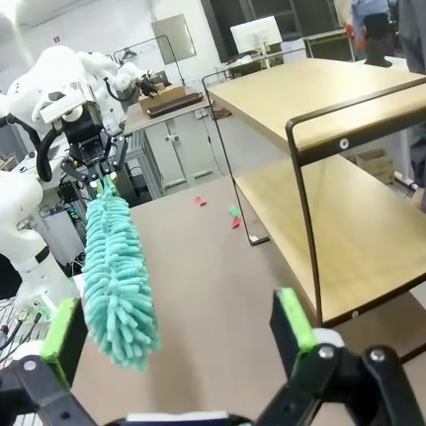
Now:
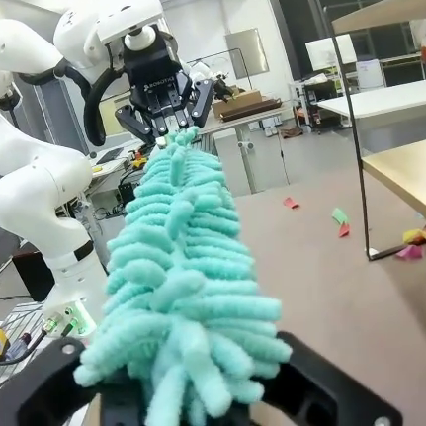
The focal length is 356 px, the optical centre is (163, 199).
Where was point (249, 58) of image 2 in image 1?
[176, 44]
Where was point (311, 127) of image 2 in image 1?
hidden
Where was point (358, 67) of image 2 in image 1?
[283, 47]
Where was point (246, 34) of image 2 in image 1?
[172, 20]
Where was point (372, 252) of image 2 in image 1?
[253, 239]
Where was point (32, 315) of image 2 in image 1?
[4, 310]
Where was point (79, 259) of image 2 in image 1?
[39, 261]
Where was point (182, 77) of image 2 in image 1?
[104, 134]
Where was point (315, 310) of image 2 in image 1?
[209, 284]
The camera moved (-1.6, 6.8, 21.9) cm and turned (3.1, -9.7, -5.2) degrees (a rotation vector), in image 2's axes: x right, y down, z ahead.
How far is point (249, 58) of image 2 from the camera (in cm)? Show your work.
Match in image 1: (176, 44)
Lens distortion: too large to triangulate
Depth by eye ≈ 541.9 cm
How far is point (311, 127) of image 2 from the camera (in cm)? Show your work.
Match in image 1: hidden, so can't triangulate
Depth by eye ≈ 490.4 cm
